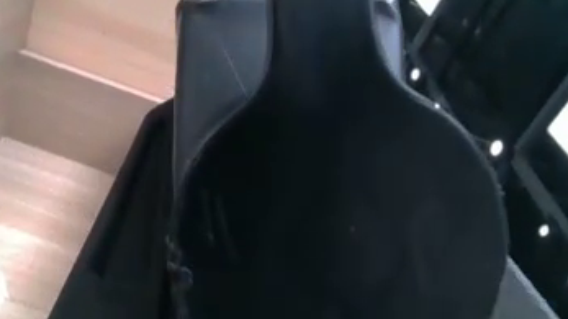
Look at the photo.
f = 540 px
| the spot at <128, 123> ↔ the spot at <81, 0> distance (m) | 0.18 |
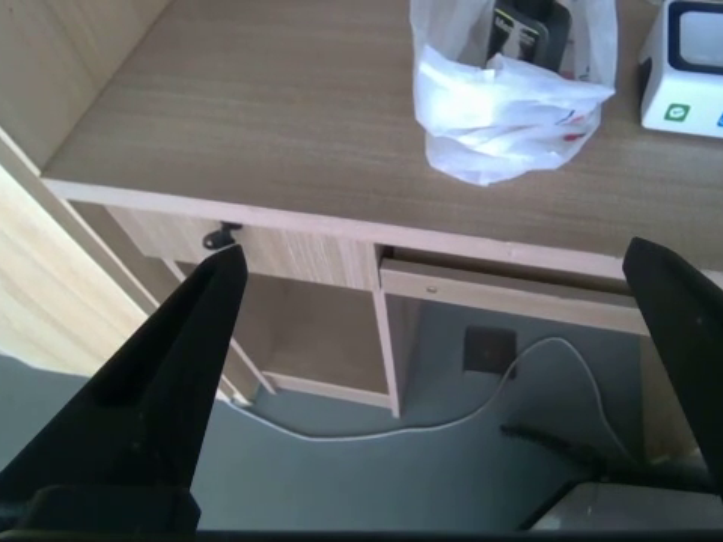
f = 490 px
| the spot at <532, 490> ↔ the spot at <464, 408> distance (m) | 0.19 |
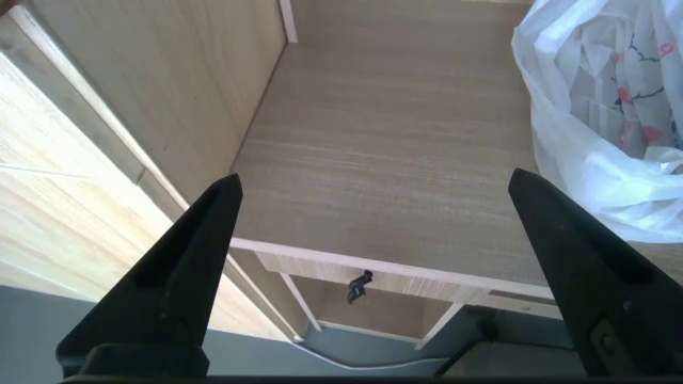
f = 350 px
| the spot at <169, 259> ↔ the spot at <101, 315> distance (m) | 0.02 |
